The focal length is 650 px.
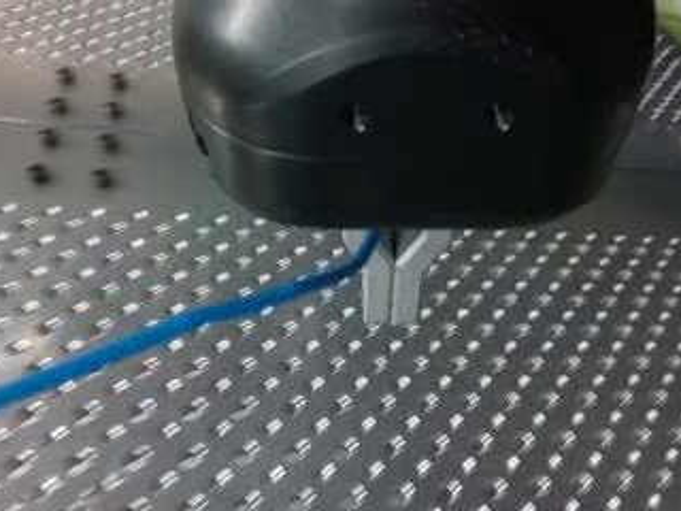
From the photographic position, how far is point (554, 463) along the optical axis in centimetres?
27.5

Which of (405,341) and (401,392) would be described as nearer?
(401,392)

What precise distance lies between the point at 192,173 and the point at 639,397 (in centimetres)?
25.6

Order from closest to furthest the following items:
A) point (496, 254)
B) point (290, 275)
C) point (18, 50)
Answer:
point (290, 275) < point (496, 254) < point (18, 50)

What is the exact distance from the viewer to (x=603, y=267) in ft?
1.223

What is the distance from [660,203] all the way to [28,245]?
0.380 metres

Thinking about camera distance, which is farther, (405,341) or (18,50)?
(18,50)

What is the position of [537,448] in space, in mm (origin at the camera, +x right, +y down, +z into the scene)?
(85, 84, 279)

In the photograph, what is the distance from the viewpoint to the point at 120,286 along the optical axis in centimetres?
29.4

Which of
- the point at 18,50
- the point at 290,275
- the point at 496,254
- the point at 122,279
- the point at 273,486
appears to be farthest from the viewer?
the point at 18,50

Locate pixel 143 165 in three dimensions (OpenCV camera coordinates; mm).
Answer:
(-107, -49, 353)

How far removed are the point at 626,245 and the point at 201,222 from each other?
9.90 inches

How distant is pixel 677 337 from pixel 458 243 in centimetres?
12.6

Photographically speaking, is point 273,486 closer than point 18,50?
Yes

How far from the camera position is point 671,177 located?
455mm

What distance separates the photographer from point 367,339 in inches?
11.84

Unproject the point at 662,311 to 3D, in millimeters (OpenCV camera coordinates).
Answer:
(178, 31, 356)

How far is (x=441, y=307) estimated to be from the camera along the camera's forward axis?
0.325 metres

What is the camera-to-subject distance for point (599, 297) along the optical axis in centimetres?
35.4

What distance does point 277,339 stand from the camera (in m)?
0.290

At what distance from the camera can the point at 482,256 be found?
1.172 ft

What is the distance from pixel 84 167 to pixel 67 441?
0.521ft

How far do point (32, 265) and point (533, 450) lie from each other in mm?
236
